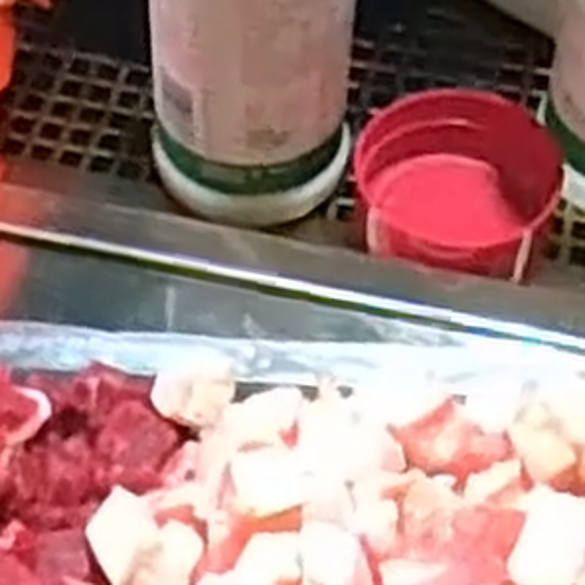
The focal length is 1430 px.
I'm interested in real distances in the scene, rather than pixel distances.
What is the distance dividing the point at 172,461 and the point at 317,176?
0.432 feet

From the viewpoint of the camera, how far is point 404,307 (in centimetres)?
43.8

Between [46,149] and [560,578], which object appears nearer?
[560,578]

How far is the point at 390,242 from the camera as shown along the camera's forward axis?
0.460 meters

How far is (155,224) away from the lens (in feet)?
1.491

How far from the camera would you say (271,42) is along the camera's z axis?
16.13 inches

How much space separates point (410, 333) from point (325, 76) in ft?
0.273

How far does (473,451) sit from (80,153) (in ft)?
0.642

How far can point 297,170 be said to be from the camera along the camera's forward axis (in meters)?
0.466

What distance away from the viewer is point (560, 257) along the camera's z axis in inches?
18.70

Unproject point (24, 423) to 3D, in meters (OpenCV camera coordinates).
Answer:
(-0.071, 0.035, 0.377)

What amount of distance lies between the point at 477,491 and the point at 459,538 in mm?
28

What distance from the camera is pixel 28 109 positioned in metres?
0.508

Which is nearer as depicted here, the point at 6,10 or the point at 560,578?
the point at 560,578

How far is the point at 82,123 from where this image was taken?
507mm

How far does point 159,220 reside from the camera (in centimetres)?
45.5

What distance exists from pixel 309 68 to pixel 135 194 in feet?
0.305

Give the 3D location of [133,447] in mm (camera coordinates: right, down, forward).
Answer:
(-43, 42, 388)

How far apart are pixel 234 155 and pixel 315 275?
0.045 metres

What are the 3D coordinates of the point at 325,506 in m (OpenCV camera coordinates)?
(0.008, 0.051, 0.340)
